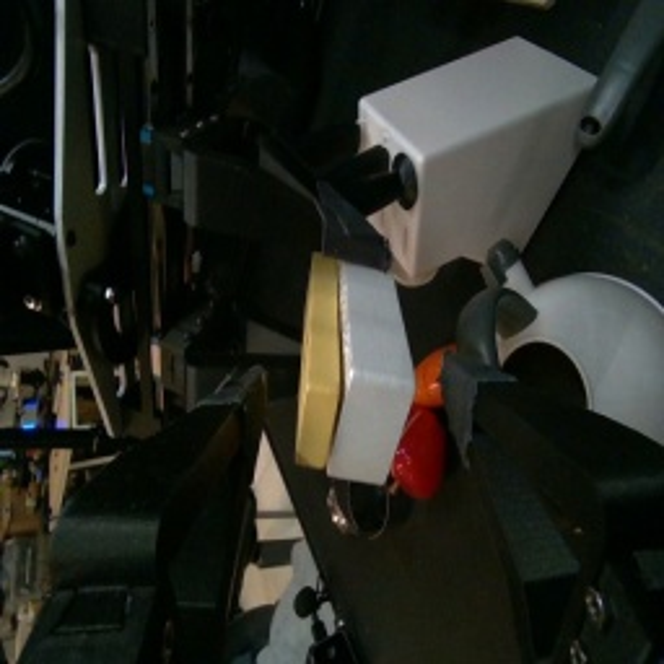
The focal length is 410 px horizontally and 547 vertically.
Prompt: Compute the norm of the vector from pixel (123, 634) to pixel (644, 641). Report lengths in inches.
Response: around 3 inches

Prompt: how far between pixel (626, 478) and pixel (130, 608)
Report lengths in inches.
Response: around 4 inches

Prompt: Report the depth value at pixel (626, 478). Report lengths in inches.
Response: around 3 inches

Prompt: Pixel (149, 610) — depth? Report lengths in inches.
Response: around 3 inches

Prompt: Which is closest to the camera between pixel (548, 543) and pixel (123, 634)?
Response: pixel (123, 634)

